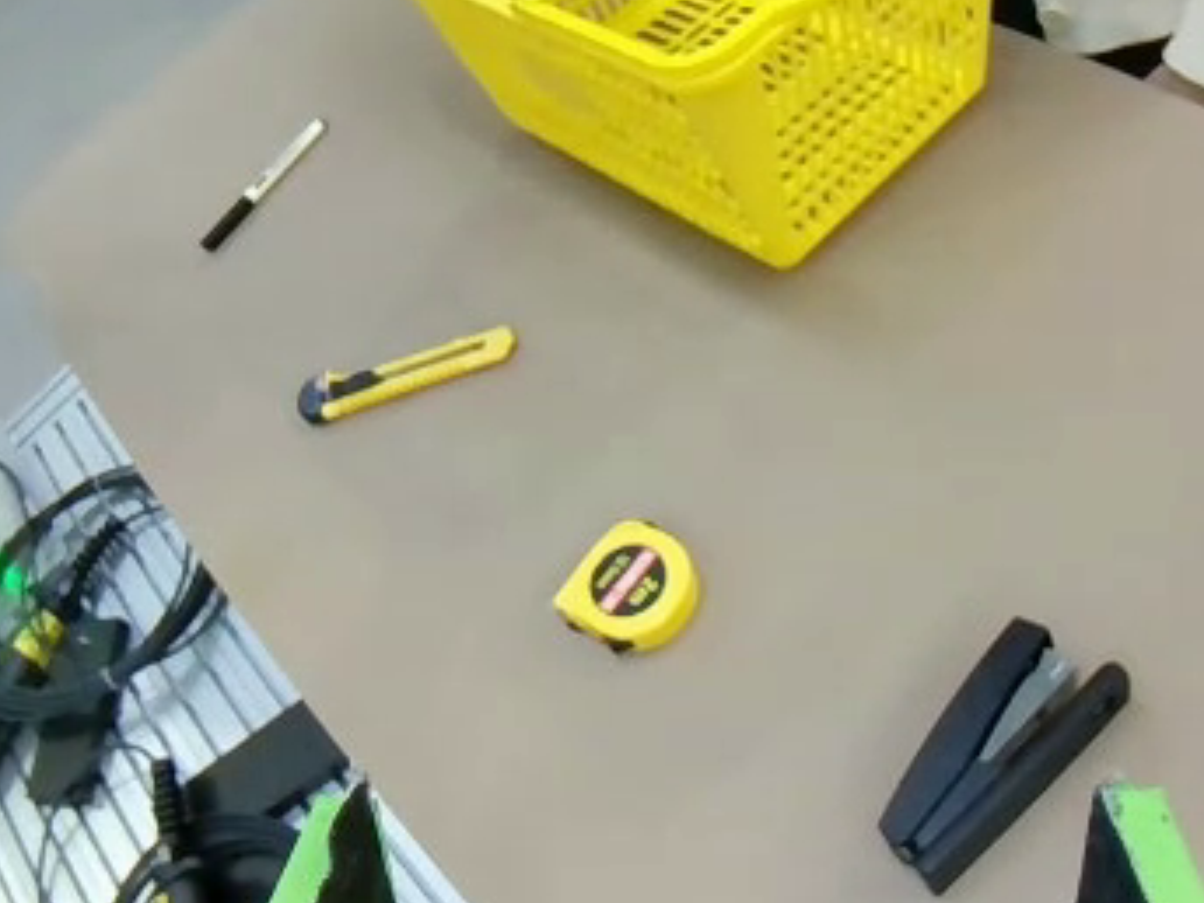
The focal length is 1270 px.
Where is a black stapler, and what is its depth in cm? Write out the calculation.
Position in the image: (1027, 708)
Endpoints: (950, 706), (1042, 793)
Size in the image = √((1042 - 950)² + (793 - 706)²) = 127 px
Real size ≈ 5.3 cm
Depth = focal length × real size / size in the image = 1270 × 5.3 / 127 = 53.0 cm
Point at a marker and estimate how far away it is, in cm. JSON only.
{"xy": [295, 148], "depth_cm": 93.4}
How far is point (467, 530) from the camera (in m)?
0.68
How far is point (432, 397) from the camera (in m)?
0.74
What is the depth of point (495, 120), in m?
0.88
